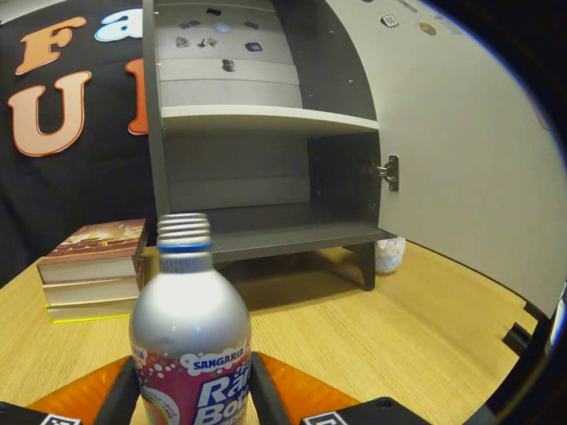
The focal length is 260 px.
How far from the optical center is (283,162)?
0.624 m

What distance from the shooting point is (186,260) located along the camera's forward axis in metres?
0.103

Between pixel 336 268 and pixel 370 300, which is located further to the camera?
pixel 336 268

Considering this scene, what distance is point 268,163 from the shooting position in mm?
609

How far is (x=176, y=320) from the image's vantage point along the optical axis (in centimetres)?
8.7

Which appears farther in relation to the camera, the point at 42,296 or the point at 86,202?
the point at 86,202

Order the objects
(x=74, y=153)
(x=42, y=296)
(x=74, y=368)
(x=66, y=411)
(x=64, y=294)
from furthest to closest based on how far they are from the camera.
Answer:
(x=74, y=153) → (x=42, y=296) → (x=64, y=294) → (x=74, y=368) → (x=66, y=411)

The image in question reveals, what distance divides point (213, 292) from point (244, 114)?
27.1 cm

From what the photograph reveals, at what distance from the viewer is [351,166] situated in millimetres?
498

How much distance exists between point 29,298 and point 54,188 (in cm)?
42.2

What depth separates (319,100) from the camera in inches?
22.64

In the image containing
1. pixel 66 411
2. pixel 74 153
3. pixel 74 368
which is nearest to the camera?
pixel 66 411

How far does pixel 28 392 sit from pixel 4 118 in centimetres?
93.9

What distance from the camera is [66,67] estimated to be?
0.494 metres

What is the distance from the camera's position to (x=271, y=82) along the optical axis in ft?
1.995

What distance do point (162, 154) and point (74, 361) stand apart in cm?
33.5

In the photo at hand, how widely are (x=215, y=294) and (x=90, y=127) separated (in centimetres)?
77.6

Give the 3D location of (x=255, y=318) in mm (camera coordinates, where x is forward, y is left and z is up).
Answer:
(368, 36, -184)

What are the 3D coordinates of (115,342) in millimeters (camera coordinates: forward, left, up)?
(266, 226, -210)

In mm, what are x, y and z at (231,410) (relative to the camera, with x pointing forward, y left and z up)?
(93, 16, -111)

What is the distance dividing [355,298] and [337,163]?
302mm

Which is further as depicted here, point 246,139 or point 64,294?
point 246,139

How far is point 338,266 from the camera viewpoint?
1.887ft
